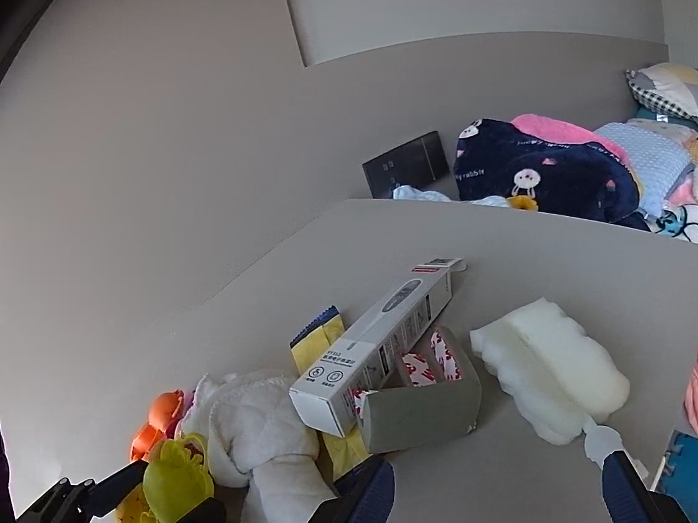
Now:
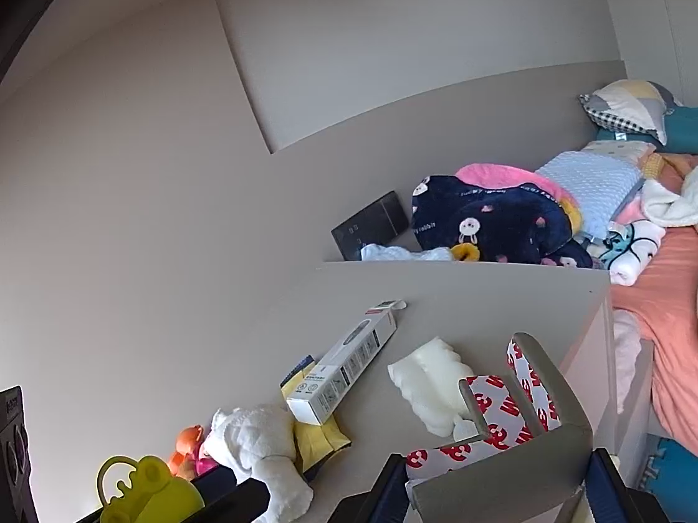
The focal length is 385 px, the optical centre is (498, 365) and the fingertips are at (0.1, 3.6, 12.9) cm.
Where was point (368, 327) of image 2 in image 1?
[419, 291]
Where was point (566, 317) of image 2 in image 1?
[687, 296]
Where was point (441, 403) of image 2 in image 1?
[565, 397]
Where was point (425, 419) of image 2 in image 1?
[539, 418]
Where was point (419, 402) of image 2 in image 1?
[532, 392]
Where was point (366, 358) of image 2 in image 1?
[413, 335]
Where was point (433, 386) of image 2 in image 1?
[549, 371]
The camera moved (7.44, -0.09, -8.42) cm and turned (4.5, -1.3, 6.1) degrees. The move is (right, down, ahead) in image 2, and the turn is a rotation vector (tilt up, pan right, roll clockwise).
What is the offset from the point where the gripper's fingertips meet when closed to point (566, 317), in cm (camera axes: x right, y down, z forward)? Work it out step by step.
In image 1: (687, 296)
Lens distortion: too large to triangulate
Depth by eye ≈ 32.6 cm
Right of the camera ≈ 5.9 cm
Down from the camera ≈ -4.2 cm
Offset = (right, down, depth) - fingertips = (5.9, -4.2, 32.6) - (0.1, 3.6, 12.9) = (5.8, -7.8, 19.7) cm
Is that point where the fingertips would close? no
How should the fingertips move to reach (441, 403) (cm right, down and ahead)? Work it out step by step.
In image 1: (565, 397)
Lens distortion: small
With the camera's turn undone = (565, 397) rotated by (-4.5, 1.3, -6.1) degrees = (579, 420)
Disparity in x = 579 - 441 = 138 px
Pixels from centre = 579 - 498 = 81 px
Depth = (focal length * move right - pixels from centre * move ahead) / disparity = (385 * 7.44 - 81 * (-8.42)) / 138 = (2864.4 - (-682.02)) / 138 = 3546.42 / 138 = 25.7 cm
Right of the camera = (x - centre x) * depth / focal length = (441 - 498) * 25.7 / 385 = -3.8 cm
Down from the camera = (y - centre y) * depth / focal length = (403 - 365) * 25.7 / 385 = 2.5 cm
Offset = (right, down, depth) - fingertips = (-3.8, 2.5, 25.7) - (0.1, 3.6, 12.9) = (-3.9, -1.1, 12.8) cm
Is that point where the fingertips would close? no
